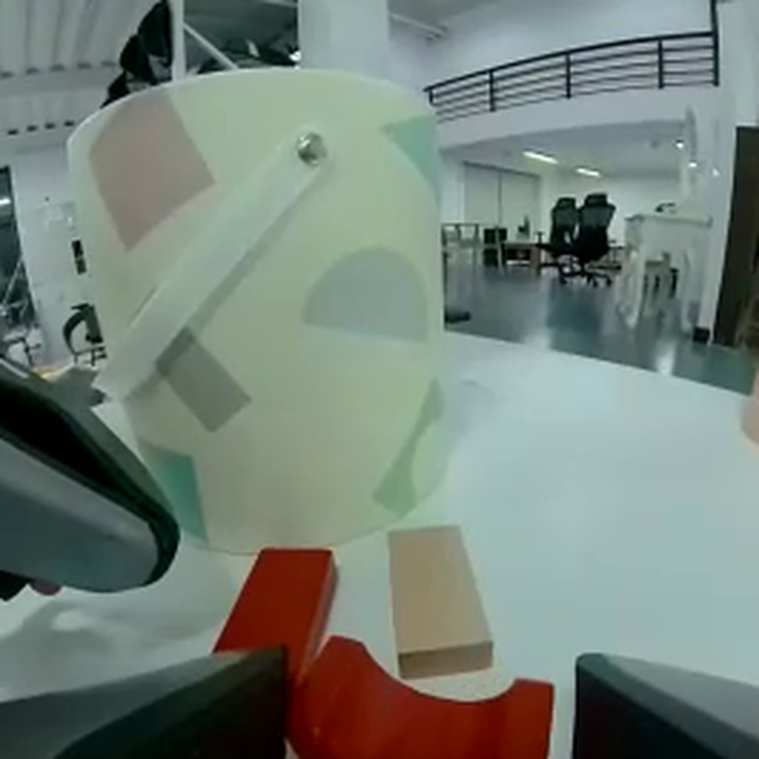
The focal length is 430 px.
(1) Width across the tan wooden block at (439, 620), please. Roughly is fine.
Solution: 3 cm
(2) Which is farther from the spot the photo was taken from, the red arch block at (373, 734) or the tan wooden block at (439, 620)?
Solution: The tan wooden block
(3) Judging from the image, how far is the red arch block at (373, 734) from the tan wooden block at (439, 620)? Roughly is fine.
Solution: 5 cm
